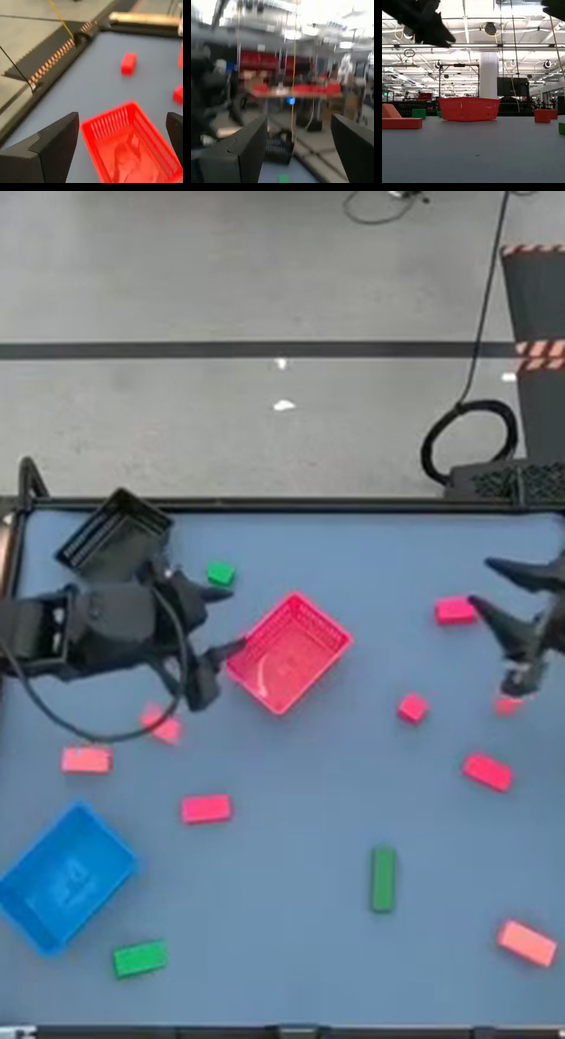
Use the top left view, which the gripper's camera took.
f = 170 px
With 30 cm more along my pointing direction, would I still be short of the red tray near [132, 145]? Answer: No
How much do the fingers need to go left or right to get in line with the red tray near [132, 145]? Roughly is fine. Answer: 4 cm to the right
